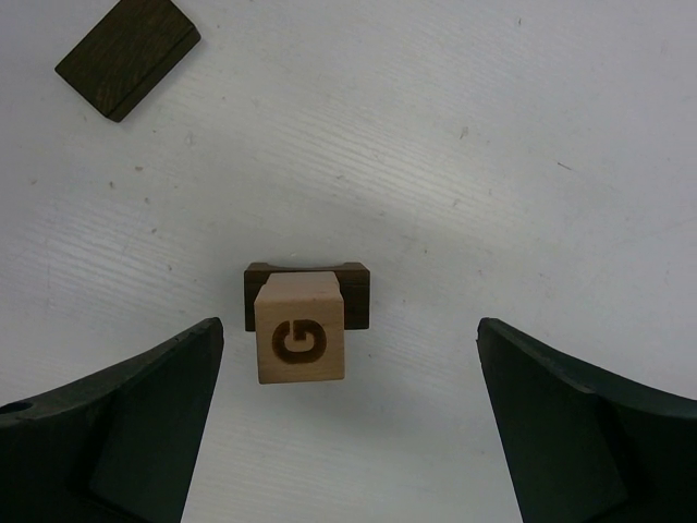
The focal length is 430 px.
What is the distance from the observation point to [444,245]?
0.777 feet

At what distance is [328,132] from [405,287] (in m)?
0.092

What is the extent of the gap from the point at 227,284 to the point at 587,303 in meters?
0.208

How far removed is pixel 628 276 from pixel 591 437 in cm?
21.3

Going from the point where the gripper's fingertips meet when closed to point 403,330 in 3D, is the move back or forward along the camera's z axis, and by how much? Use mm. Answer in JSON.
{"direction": "forward", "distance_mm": 92}

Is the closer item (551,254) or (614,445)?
(614,445)

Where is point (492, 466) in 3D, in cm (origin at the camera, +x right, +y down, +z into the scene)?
(8.3, 12.2, 26.1)

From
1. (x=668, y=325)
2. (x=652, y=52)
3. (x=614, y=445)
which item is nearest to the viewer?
(x=614, y=445)

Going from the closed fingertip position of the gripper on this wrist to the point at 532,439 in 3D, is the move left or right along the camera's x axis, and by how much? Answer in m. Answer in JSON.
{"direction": "right", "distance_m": 0.045}

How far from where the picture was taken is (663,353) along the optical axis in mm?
265

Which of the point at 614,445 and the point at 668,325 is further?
the point at 668,325

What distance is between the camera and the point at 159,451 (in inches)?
3.93

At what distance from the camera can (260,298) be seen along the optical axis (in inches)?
5.69

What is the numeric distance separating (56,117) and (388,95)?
16.4 cm

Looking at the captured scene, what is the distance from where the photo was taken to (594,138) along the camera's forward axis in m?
0.239

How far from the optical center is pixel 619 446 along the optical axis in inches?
2.80

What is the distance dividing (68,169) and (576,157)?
268 mm

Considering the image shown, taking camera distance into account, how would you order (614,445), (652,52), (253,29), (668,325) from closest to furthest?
1. (614,445)
2. (253,29)
3. (652,52)
4. (668,325)

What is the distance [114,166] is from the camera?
211mm

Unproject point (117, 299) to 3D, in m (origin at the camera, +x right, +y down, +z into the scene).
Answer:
(-0.124, 0.016, 0.220)

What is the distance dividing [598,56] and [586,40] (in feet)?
0.035

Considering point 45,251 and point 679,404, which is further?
point 45,251

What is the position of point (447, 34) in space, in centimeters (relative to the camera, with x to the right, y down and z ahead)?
(4.7, -12.2, 22.1)

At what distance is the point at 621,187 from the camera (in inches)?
9.65

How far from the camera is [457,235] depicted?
23.7 centimetres

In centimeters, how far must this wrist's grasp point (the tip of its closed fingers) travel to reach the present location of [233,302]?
10.1

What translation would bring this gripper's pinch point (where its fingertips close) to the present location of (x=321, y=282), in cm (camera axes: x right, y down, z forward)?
(-1.3, -1.2, 2.5)
